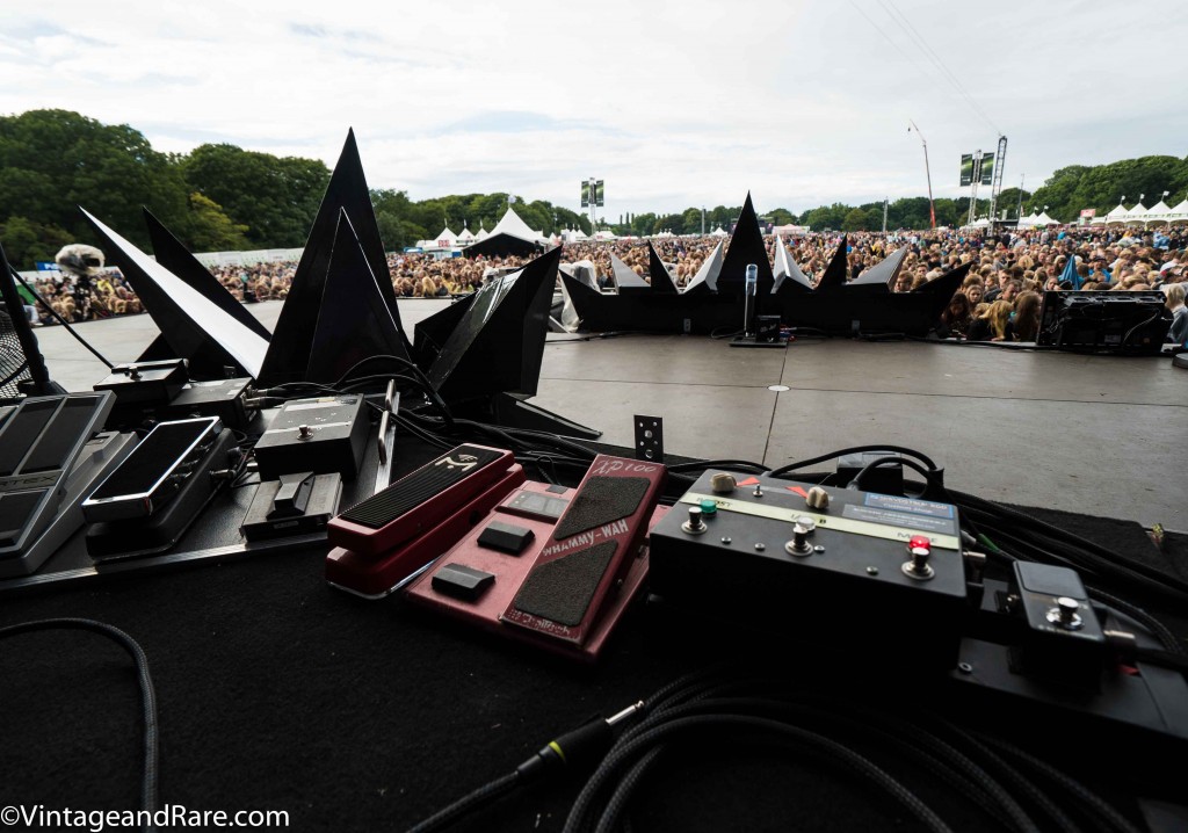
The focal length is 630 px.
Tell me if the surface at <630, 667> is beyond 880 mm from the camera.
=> Nope
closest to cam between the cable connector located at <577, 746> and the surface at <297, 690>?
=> Closer: the cable connector located at <577, 746>
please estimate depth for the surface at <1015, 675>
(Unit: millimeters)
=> The camera is 354 mm from the surface at <1015, 675>.
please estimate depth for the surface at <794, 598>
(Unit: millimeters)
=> Somewhere near 379 mm.
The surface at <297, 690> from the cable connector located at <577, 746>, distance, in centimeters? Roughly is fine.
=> Roughly 19 cm.
